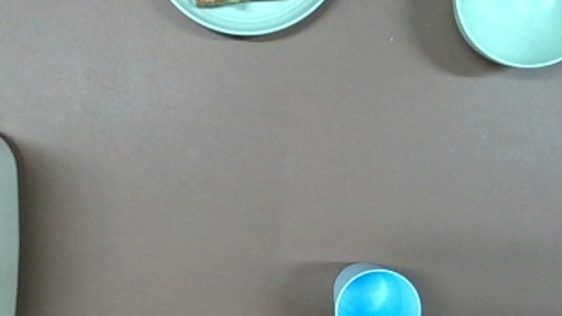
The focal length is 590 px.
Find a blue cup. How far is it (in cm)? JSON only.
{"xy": [375, 300], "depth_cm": 58.9}
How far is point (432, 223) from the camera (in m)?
0.602
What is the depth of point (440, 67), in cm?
58.6
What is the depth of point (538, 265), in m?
0.601
